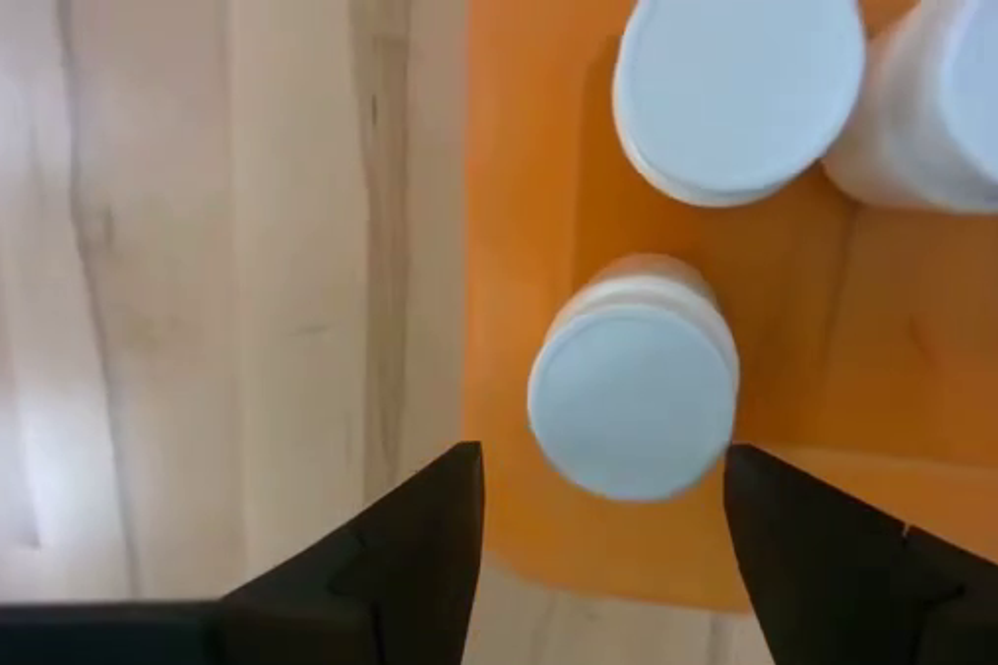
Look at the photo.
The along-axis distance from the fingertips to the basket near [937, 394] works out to 2.4 inches.
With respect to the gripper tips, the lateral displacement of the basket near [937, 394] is 3.7 inches to the right.
